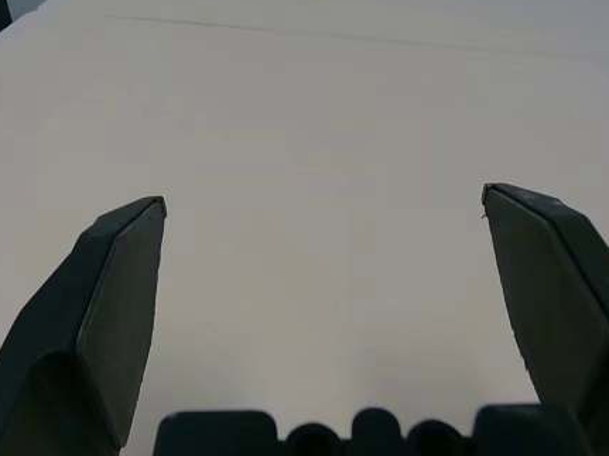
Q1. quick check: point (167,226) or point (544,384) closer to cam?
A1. point (544,384)

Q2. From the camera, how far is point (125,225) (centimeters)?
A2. 10.3 cm

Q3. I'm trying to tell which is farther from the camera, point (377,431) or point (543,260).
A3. point (543,260)

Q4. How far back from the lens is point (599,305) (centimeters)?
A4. 8.3 cm

